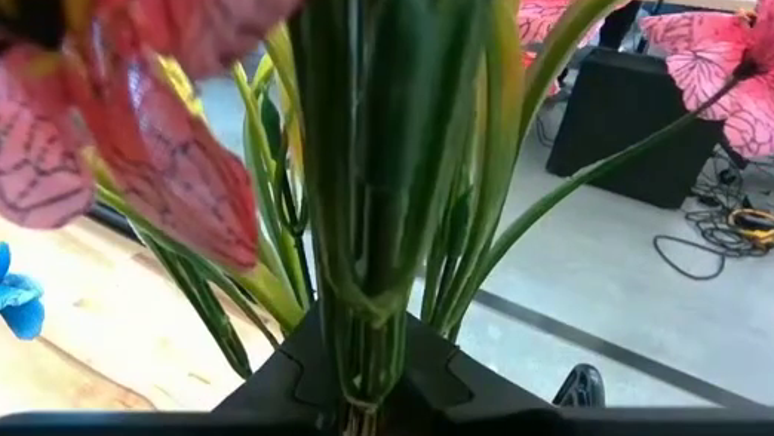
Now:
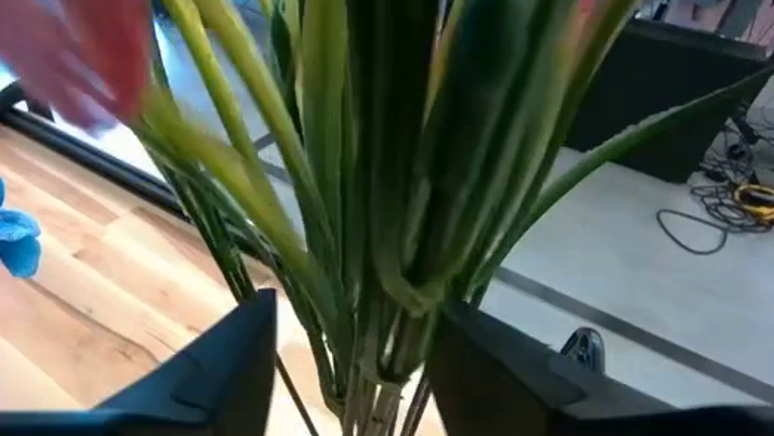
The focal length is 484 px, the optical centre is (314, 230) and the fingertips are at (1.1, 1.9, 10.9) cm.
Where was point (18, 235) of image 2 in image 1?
[23, 298]
